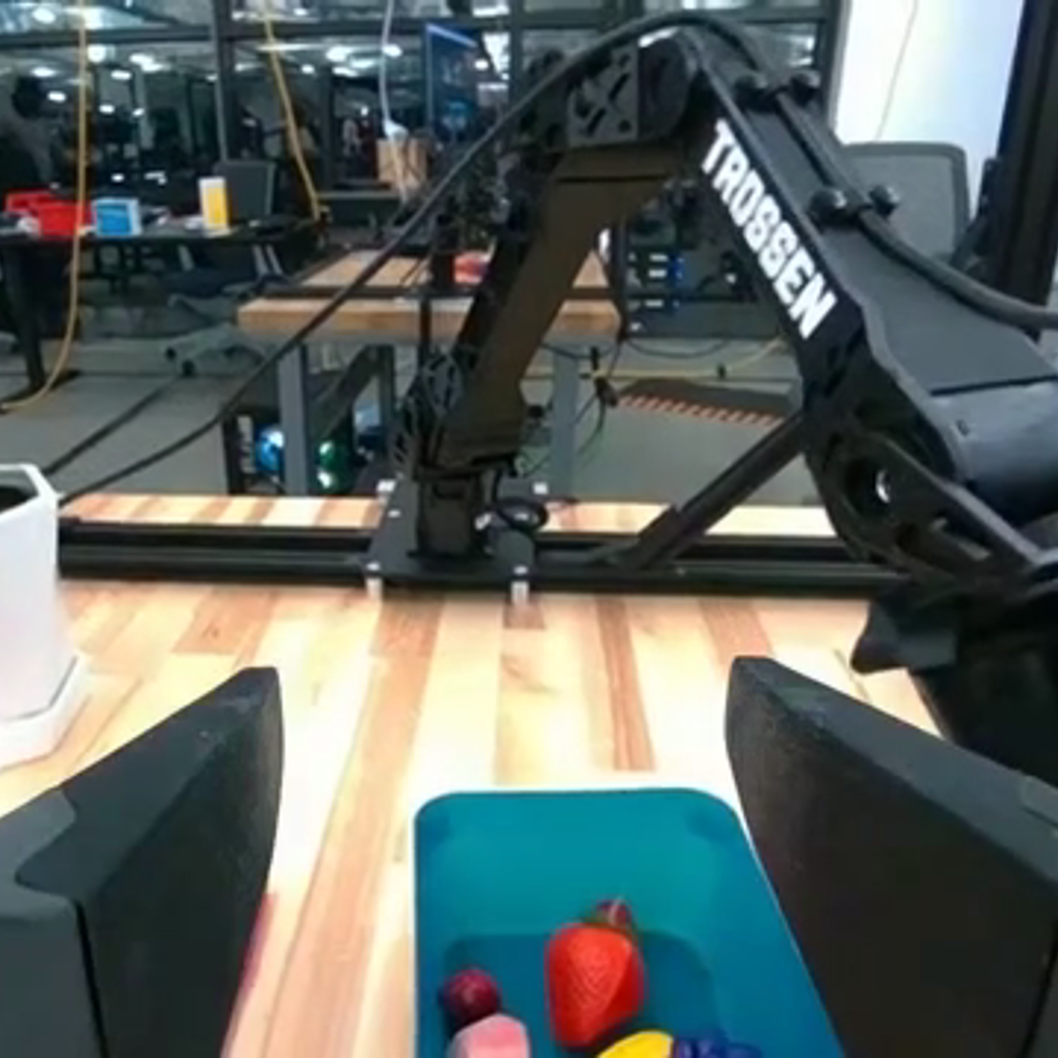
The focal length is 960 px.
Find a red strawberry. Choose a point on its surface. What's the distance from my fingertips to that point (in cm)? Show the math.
Where the fingertips would meet: at (500, 704), depth ≈ 11.0 cm
Red strawberry: at (595, 965), depth ≈ 35.3 cm
Ahead = object depth − fingertip depth = 35.3 − 11.0 = 24.3 cm
Right of the fingertips ≈ 5.8 cm
Down from the fingertips ≈ 14.0 cm
Straight-line distance = √(ahead² + right² + down²) = √(24.3² + 5.8² + 14.0²) = 28.6 cm
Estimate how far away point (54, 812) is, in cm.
7.0
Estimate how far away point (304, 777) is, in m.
0.518
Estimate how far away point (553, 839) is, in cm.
39.3
